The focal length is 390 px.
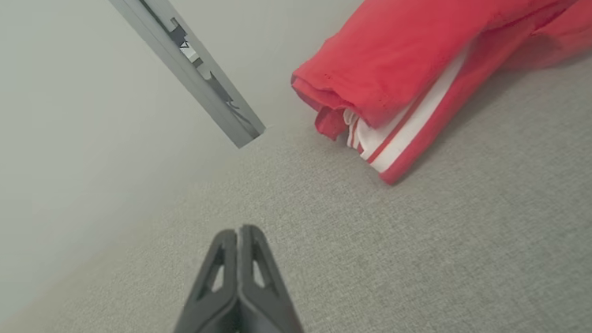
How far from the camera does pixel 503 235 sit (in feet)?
0.640

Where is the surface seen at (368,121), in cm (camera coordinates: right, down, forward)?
(4.3, -2.7, 25.3)

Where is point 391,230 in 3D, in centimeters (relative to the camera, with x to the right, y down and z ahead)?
(5.4, 3.7, 23.2)

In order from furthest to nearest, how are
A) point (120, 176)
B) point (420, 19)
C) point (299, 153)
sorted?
1. point (120, 176)
2. point (299, 153)
3. point (420, 19)

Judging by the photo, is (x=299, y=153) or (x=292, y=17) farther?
(x=292, y=17)

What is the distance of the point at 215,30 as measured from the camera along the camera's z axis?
66.1cm

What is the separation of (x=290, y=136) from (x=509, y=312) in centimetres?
26.6

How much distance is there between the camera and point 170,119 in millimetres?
709

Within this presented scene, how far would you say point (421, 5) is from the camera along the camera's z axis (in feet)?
0.896

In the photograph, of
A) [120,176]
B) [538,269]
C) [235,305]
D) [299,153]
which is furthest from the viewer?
[120,176]

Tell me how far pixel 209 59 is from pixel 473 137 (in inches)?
20.71

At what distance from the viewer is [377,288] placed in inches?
8.15

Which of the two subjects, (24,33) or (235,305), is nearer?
(235,305)

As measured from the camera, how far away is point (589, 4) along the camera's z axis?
248mm

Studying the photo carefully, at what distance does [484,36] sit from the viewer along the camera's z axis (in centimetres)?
26.3

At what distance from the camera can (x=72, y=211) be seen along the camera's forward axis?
754 millimetres

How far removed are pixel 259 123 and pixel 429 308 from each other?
1.944ft

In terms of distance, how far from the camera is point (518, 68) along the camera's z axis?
27.4 centimetres

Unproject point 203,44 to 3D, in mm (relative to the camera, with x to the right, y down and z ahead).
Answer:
(-159, -207, 669)

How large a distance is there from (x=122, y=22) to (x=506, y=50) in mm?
577

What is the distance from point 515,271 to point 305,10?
0.577 m

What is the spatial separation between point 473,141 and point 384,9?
112mm

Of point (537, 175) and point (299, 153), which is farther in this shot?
point (299, 153)
